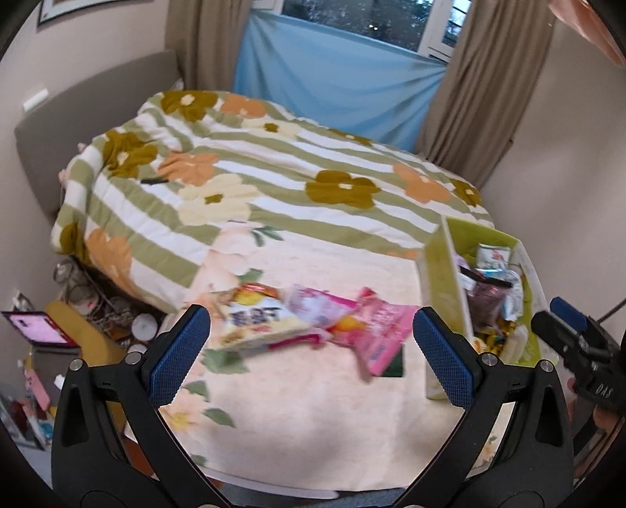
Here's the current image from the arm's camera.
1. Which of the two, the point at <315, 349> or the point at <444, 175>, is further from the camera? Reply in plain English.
Looks like the point at <444, 175>.
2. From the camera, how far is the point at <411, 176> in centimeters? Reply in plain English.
It's 104.2 cm away.
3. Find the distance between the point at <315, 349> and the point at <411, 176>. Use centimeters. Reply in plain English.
Close to 95.8 cm.
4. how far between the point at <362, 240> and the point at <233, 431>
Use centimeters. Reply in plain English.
About 64.6 cm apart.
